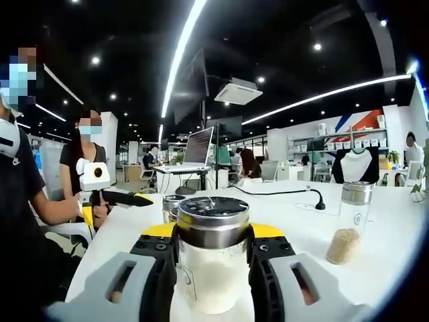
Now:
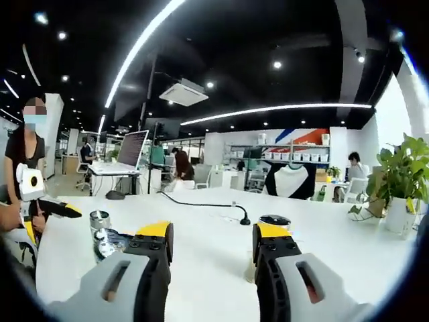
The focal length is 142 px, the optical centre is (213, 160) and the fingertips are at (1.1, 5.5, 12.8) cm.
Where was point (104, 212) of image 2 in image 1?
[179, 196]
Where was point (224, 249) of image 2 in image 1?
[303, 233]
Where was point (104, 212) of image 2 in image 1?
[178, 196]
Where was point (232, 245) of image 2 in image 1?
[310, 229]
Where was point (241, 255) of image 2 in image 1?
[321, 239]
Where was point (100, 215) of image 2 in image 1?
[175, 197]
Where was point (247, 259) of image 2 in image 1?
[328, 241]
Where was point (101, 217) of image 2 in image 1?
[176, 199]
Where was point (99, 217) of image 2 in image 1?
[174, 199]
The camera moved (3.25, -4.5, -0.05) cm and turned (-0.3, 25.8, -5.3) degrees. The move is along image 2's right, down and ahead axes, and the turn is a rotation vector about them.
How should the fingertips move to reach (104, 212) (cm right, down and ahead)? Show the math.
Same point in image 1: (179, 196)
Lens distortion: too large to triangulate
Estimated depth ≈ 19.9 cm
Right of the camera ≈ -20.8 cm
Down from the camera ≈ 10.1 cm
Offset = (right, down, depth) − fingertips = (-20.8, 10.1, 19.9) − (1.1, 5.5, 12.8) = (-21.9, 4.6, 7.1) cm
Would closing now pinch that exact spot? no
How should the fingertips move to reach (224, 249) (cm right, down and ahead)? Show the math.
Same point in image 1: (303, 233)
Lens distortion: noticeable, but triangulation still works here
Without the rotation = (303, 233) rotated by (0.3, -25.8, 5.3) degrees = (224, 226)
Parallax in y = 226 − 249 = -23 px
Pixels from centre = 226 − 160 = 66 px
Depth = (focal length × move down − pixels from centre × move ahead) / parallax = (142 × (-4.5) − 66 × (-0.05)) / (-23) = (-639 − (-3.3)) / (-23) = -635.7 / (-23) = 27.6 cm
Right of the camera ≈ 2.5 cm
Down from the camera ≈ 20.3 cm
Offset = (right, down, depth) − fingertips = (2.5, 20.3, 27.6) − (1.1, 5.5, 12.8) = (1.4, 14.8, 14.8) cm
Would closing now pinch that exact spot? no
